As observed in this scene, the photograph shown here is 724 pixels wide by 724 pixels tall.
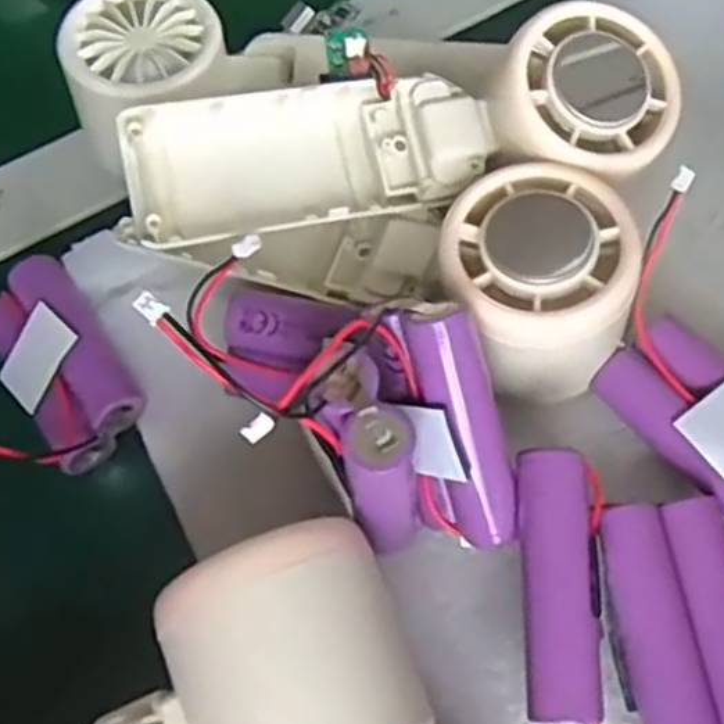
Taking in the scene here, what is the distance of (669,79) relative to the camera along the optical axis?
0.27 m

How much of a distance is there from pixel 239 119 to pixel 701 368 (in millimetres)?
158

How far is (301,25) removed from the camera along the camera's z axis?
353 mm

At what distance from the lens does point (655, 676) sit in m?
0.24

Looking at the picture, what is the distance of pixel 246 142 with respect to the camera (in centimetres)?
27.6

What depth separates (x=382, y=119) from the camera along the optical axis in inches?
11.15

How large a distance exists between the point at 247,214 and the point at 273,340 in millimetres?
40

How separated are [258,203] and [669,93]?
12.9cm

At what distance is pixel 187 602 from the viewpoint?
8.76 inches

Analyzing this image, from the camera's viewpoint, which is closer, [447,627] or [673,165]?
[447,627]

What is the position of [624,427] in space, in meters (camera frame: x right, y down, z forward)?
(0.079, 0.020, 0.278)

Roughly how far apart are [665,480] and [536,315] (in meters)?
0.07

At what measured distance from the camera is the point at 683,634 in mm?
242

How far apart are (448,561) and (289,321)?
0.273 ft

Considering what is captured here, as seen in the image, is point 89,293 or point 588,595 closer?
point 588,595

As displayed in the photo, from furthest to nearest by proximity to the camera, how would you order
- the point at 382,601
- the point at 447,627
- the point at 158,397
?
1. the point at 158,397
2. the point at 447,627
3. the point at 382,601

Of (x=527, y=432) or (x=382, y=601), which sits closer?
(x=382, y=601)

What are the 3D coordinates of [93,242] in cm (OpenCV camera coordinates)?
(-9.3, -4.2, 31.9)

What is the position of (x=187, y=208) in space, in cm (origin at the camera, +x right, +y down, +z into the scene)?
(-5.2, -4.6, 27.3)

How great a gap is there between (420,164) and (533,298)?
0.06 metres

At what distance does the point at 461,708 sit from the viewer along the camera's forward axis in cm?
25.6

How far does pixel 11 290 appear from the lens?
12.10 inches

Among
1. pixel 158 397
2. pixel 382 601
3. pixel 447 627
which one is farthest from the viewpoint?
pixel 158 397
